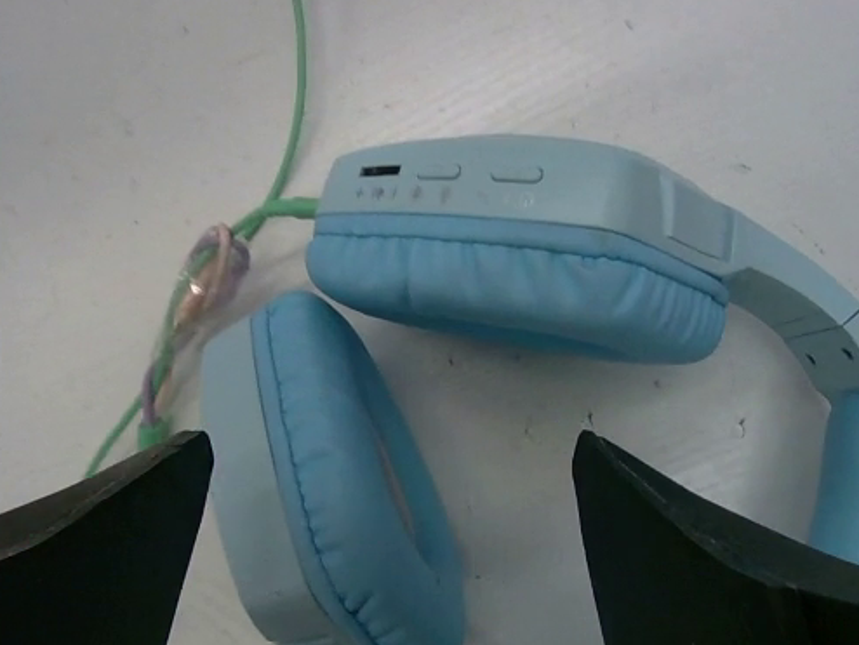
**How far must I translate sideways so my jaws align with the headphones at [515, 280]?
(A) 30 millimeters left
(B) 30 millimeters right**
(B)

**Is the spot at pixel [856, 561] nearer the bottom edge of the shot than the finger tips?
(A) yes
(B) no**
(A)

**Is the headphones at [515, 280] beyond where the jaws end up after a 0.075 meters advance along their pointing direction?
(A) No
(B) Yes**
(A)

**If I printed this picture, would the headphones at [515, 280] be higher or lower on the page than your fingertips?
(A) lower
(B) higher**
(B)

